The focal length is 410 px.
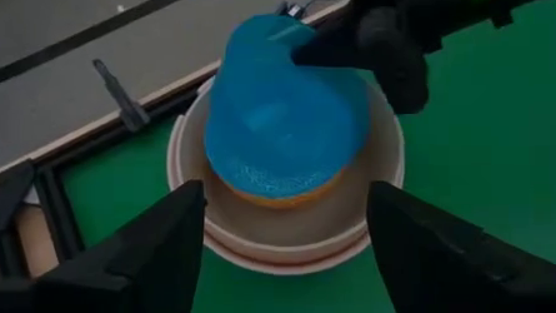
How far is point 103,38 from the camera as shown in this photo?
154.2 centimetres

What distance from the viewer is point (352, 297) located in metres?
0.366

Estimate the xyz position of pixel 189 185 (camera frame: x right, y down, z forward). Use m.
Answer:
(-0.023, 0.007, 0.103)

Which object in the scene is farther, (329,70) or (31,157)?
(31,157)

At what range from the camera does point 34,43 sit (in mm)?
1541

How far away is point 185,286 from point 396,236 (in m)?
0.047

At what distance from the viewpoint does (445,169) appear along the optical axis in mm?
413

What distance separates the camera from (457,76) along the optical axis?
0.457 meters

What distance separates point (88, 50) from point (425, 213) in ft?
5.512

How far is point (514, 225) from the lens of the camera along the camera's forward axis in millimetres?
389

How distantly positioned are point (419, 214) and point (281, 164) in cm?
20.8

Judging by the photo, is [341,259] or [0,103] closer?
[341,259]

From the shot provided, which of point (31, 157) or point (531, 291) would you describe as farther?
point (31, 157)

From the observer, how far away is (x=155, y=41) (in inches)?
60.06

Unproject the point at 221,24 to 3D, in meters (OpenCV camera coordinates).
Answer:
(-0.221, -0.517, 1.551)

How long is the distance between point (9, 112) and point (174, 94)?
131.5 centimetres

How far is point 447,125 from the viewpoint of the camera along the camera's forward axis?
0.432 meters

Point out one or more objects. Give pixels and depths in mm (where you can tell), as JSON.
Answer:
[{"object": "clamp", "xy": [115, 92], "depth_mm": 413}, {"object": "speckled blue band", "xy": [260, 174]}, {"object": "bright blue bowl", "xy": [284, 103], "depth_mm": 293}]
